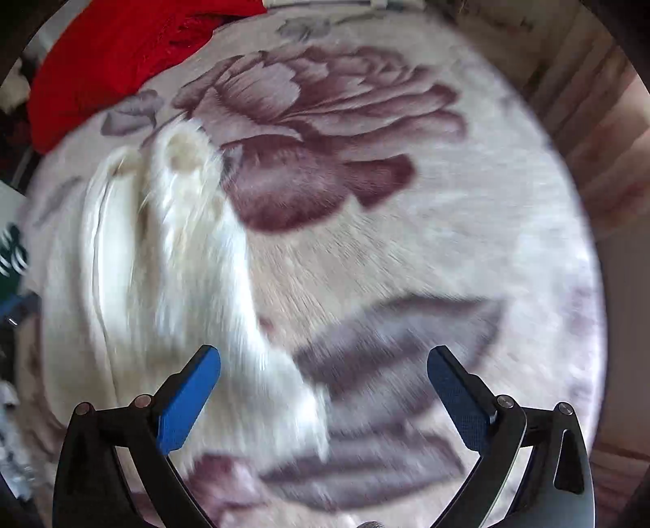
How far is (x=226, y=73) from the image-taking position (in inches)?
4.60
